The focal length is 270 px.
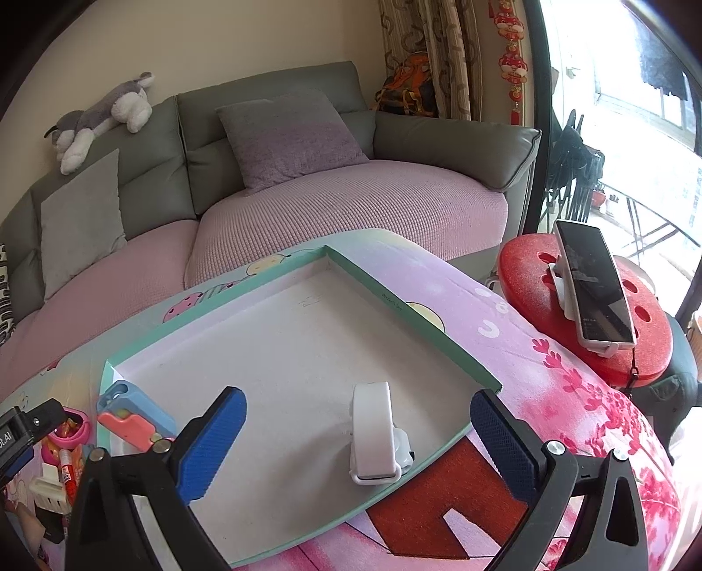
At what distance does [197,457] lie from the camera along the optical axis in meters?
0.066

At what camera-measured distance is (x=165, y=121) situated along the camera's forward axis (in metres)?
0.626

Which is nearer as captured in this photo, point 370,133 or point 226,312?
point 226,312

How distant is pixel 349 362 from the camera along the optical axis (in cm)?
20.9

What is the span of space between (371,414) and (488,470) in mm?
93

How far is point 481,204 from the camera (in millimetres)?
591

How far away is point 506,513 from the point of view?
108 mm

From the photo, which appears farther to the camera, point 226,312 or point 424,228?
point 424,228

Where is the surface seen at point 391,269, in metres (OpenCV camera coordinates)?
(0.040, -0.047, 0.304)

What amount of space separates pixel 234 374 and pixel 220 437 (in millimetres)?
140

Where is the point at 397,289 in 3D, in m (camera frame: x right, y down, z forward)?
(0.042, -0.021, 0.271)

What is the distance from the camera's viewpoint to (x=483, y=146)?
0.614 meters

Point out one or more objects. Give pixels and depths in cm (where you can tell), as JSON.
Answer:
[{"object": "red stool", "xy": [539, 281], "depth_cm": 27.3}, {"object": "stand", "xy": [567, 298], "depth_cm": 21.0}, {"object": "wide band", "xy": [377, 435]}]

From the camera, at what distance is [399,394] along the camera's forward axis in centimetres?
18.2

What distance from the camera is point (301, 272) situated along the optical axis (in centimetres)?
28.8

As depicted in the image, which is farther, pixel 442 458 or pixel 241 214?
pixel 241 214

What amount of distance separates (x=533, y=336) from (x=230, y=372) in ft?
0.887

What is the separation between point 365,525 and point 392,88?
146.2cm
